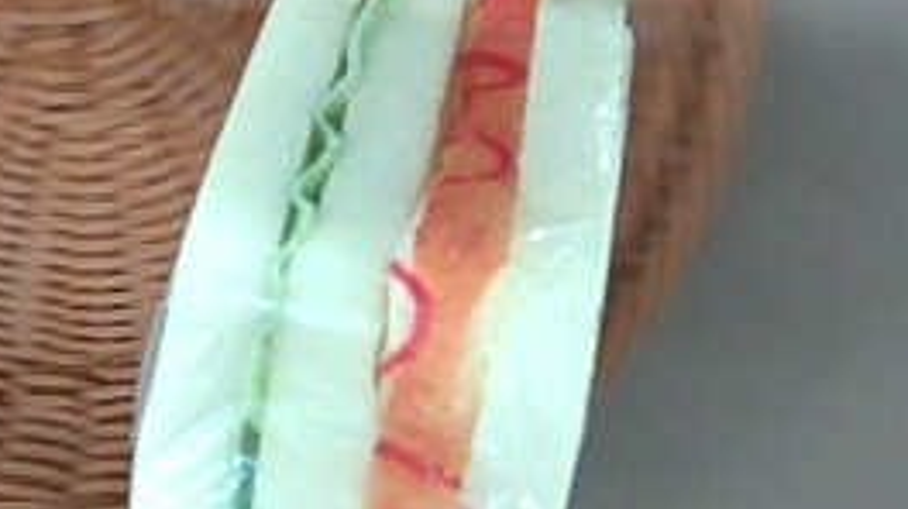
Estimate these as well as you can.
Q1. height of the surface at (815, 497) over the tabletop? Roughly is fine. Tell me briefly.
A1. It's 0 inches up.

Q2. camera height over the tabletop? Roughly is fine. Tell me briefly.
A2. It's 12 inches up.

